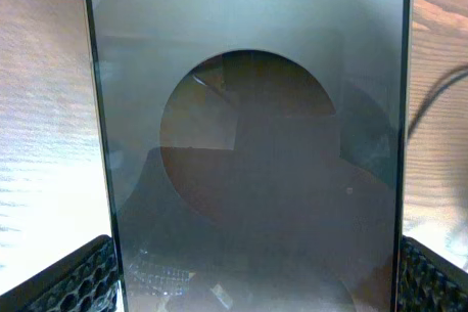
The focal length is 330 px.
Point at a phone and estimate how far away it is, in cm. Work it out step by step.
Pixel: (250, 44)
Edge pixels: (102, 138), (405, 138)
Span in the image = 405 - 102 = 303 px
Physical span ≈ 7.5 cm
Depth = focal length × physical span / span in the image = 330 × 7.5 / 303 = 8.2 cm
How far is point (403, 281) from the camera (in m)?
0.092
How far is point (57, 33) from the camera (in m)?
0.192
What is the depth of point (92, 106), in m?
0.204
